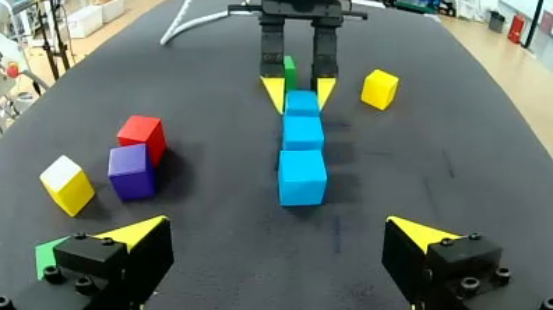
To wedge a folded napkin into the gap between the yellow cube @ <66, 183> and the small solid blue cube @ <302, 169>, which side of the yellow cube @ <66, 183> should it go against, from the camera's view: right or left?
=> Right.
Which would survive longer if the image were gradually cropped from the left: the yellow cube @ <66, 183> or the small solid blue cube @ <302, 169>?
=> The small solid blue cube.
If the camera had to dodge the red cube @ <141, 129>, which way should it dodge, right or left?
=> Right.
